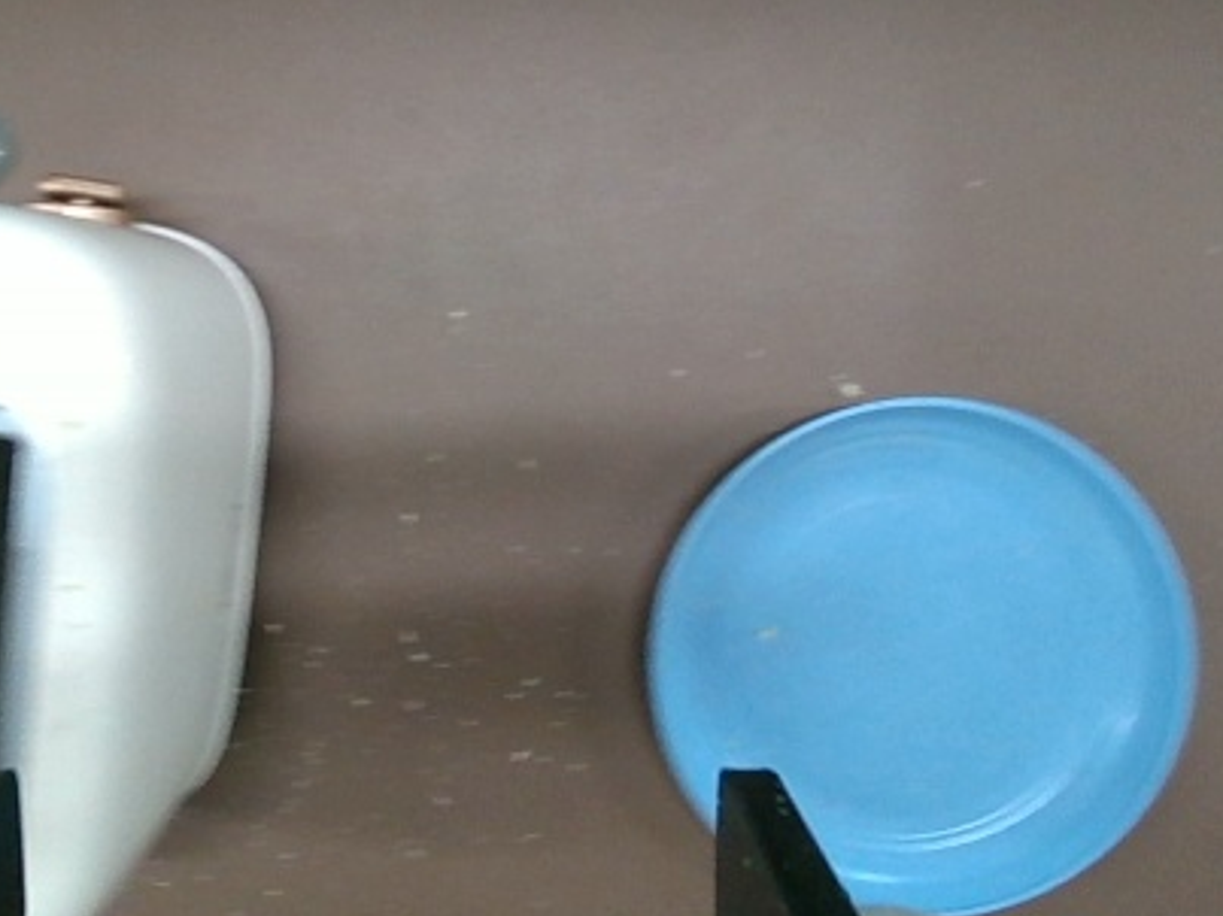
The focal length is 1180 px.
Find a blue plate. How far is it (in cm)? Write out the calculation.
Location: (927, 608)
Edges: (693, 521), (1164, 779)
Size in pixels = sqrt((1164 - 693)^2 + (779 - 521)^2) = 537 px
Actual size: about 19.9 cm
Distance = focal length * actual size / size in pixels = 1180 * 19.9 / 537 = 43.7 cm
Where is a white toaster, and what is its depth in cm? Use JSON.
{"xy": [44, 380], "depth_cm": 30.6}
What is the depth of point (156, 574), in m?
0.329
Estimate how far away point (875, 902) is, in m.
0.445
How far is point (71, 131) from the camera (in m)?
0.467
